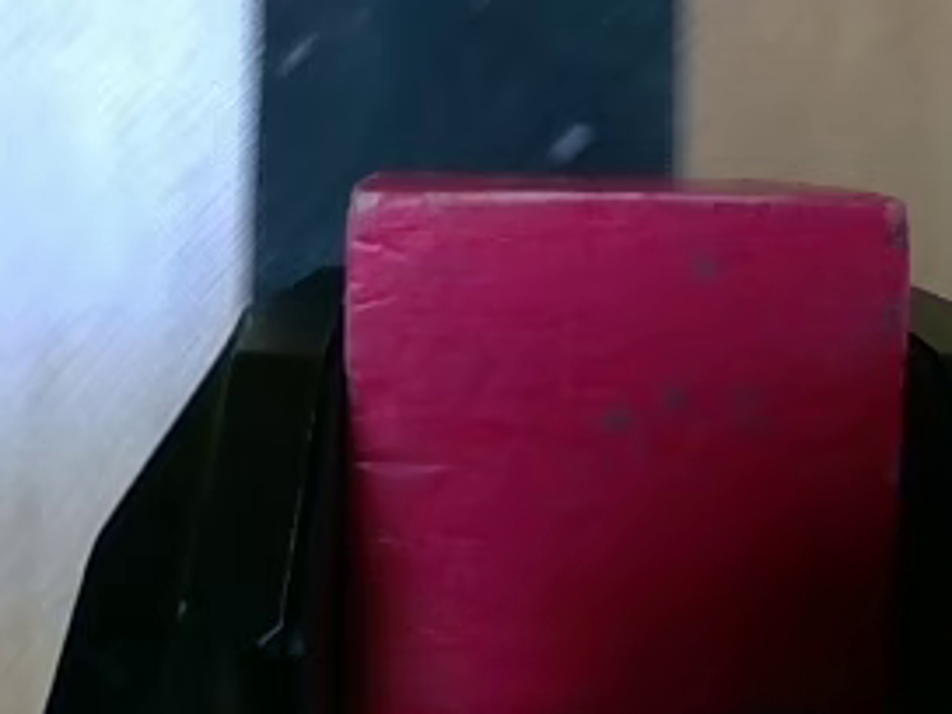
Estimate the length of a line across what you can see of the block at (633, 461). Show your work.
True size ~ 3.9 cm
Edges: (343, 454), (896, 469)
Apparent size = sqrt((896 - 343)**2 + (469 - 454)**2) = 553 px
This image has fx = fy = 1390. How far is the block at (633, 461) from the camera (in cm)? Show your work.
Depth = focal length * true size / apparent size = 1390 * 3.9 / 553 = 9.8 cm
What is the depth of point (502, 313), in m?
0.098
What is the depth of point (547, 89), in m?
0.153
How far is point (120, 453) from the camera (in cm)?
15.1
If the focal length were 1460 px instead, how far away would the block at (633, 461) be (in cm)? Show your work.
Depth = focal length * true size / apparent size = 1460 * 3.9 / 553 = 10.3 cm
